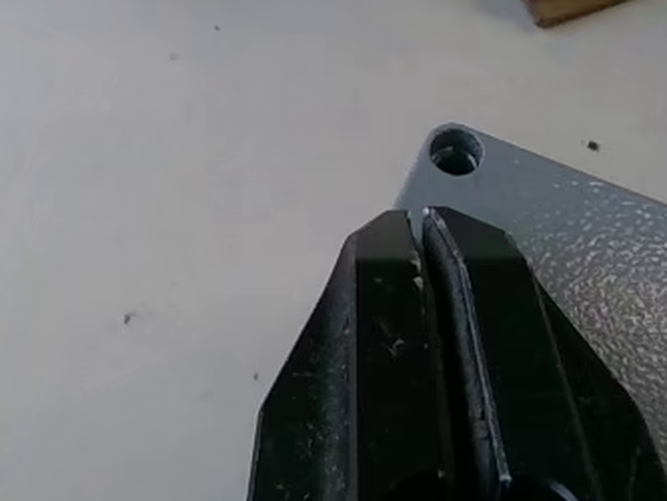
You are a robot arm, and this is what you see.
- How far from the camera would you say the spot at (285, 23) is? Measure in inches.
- 7.5 inches.
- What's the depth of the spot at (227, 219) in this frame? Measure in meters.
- 0.168 meters.
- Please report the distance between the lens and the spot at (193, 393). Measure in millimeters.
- 153 millimeters.
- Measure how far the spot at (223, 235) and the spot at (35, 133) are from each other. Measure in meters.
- 0.052 meters.
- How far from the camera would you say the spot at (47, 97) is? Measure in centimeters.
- 18.3 centimeters.
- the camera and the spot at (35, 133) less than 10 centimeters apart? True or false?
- False.
